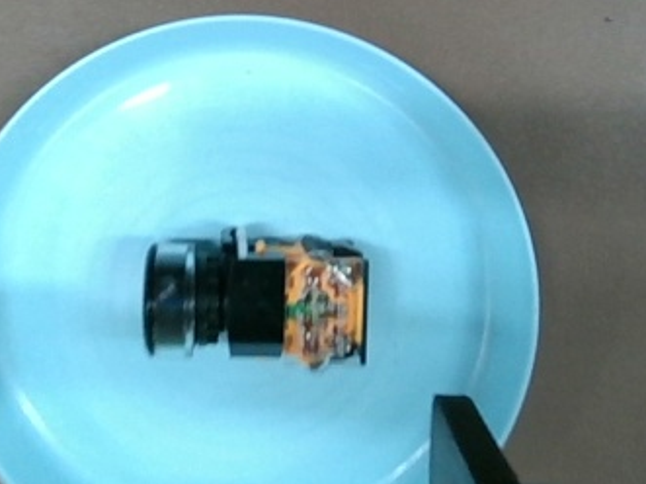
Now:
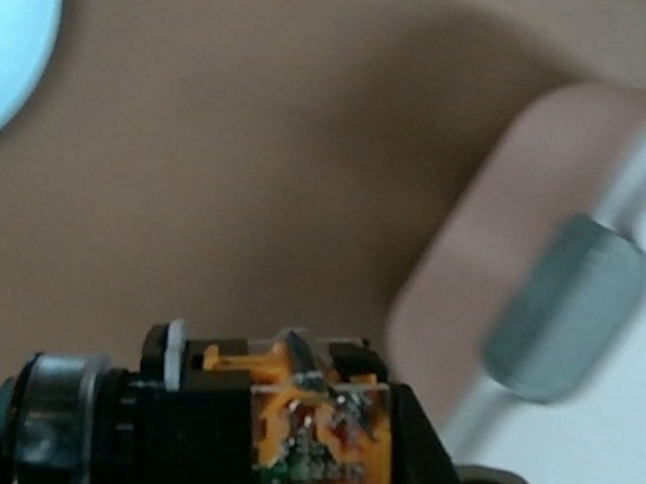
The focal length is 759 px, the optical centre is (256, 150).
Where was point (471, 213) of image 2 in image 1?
out of view
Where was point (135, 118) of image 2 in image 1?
[639, 385]
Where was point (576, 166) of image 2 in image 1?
out of view
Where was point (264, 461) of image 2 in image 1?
moved
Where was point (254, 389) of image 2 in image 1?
moved
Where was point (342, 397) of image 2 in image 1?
moved
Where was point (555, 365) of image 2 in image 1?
out of view
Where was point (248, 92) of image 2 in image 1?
out of view
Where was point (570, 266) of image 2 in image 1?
out of view
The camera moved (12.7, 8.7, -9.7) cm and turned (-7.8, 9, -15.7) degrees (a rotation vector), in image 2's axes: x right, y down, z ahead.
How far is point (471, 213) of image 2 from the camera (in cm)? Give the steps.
In image 1: out of view, so can't triangulate
Depth ≈ 39.3 cm
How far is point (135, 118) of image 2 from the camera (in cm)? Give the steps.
In image 1: (639, 385)
Lens distortion: small
Without the rotation = (639, 385) rotated by (7.8, -9, 15.7) degrees = (434, 337)
Disparity in x = 434 − 135 = 299 px
Pixels from centre = 434 − 256 = 178 px
Depth = (focal length × move right − pixels from centre × move ahead) / disparity = (759 × 12.7 − 178 × (-9.7)) / 299 = (9639.3 − (-1726.6)) / 299 = 11365.9 / 299 = 38.0 cm
